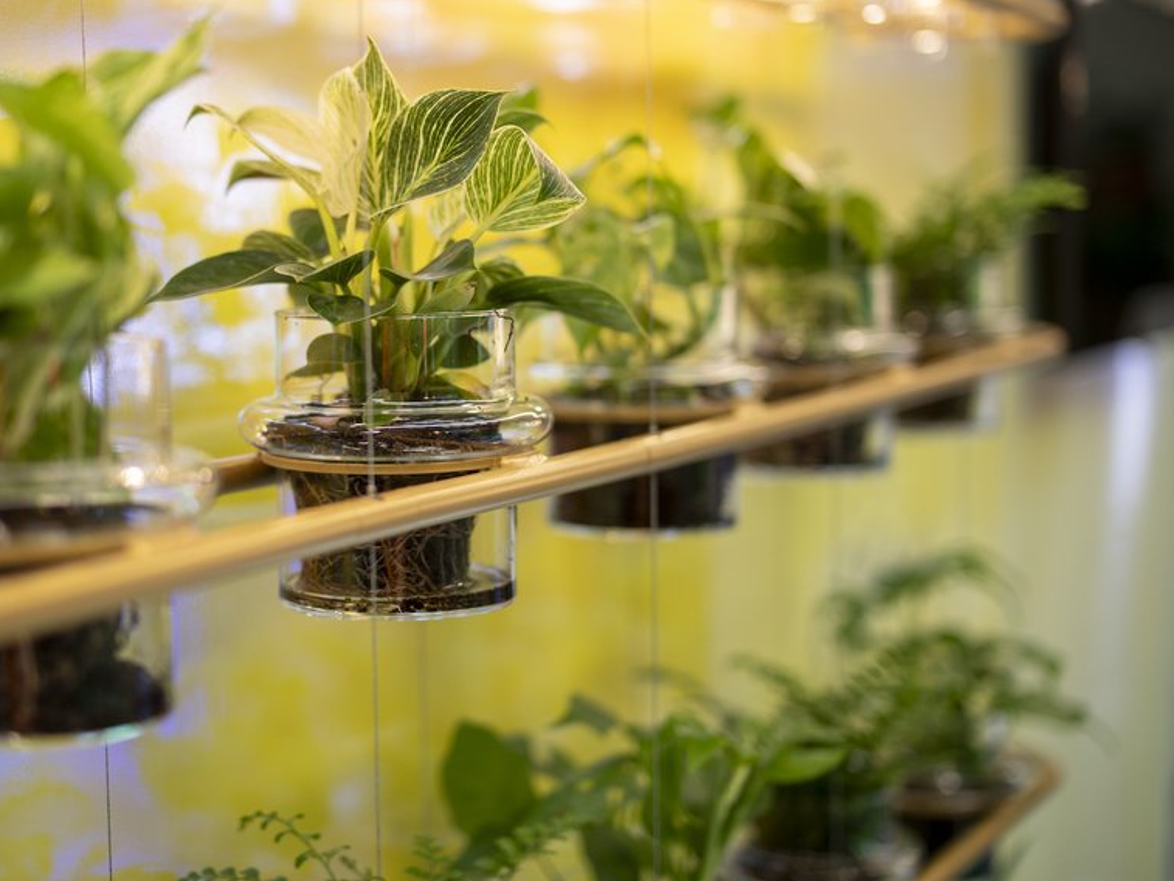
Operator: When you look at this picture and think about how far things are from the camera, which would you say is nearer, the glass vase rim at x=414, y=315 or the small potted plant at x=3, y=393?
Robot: Of the glass vase rim at x=414, y=315 and the small potted plant at x=3, y=393, the shallower in depth is the small potted plant.
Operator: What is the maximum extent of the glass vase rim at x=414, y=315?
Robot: Physically, the glass vase rim at x=414, y=315 is about 11.0 centimetres in length.
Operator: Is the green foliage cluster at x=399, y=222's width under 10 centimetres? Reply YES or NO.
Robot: NO
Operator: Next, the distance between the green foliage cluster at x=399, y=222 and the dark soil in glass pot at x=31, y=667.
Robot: A string stretched from the green foliage cluster at x=399, y=222 to the dark soil in glass pot at x=31, y=667 would measure 32.9 centimetres.
